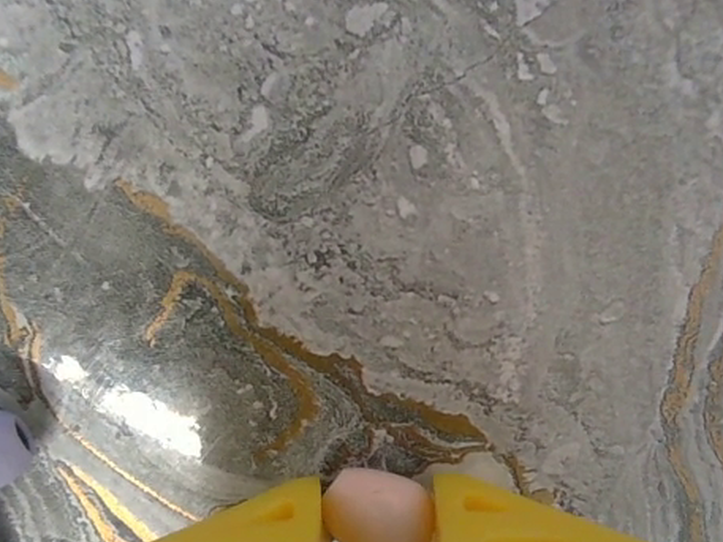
**Question:** dist the earbud at 374,515 to point 95,304 in cm? Leave out the unit.
**Answer:** 4.8

**Question:** Please tell me the depth of the earbud at 374,515 as seen from the camera. Measure in cm. Leave out the unit.
**Answer:** 8.3

**Question:** Could you tell me how far apart point 196,509 and point 260,59 really are in cm? Leave out the unit.
**Answer:** 6.6

**Question:** What is the distance between the camera and point 127,289 in cm? Leave out the unit.
**Answer:** 8.5

**Question:** Tell me how far into the scene point 606,49 sits, measured from the camera. Measure in cm. Leave out the unit.
**Answer:** 7.8

**Question:** In this image, is point 196,509 over 20 cm away from the camera?
**Answer:** no

